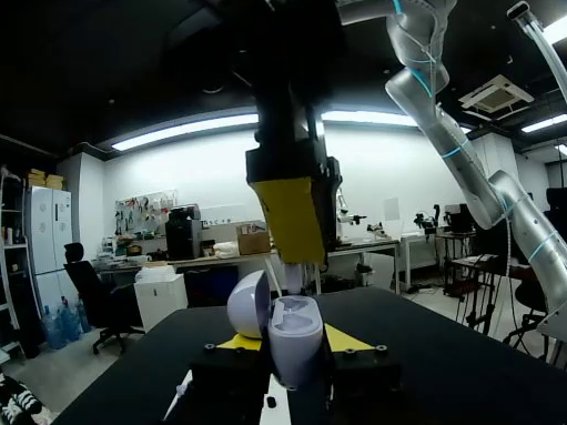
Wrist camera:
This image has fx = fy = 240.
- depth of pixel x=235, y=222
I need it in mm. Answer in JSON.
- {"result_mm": 3106}
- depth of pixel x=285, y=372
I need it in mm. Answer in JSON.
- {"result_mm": 83}
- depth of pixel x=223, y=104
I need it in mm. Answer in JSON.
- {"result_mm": 2965}
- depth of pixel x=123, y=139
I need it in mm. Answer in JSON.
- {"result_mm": 2815}
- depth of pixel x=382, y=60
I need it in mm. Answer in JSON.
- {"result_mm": 2592}
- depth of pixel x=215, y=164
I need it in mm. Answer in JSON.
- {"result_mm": 3226}
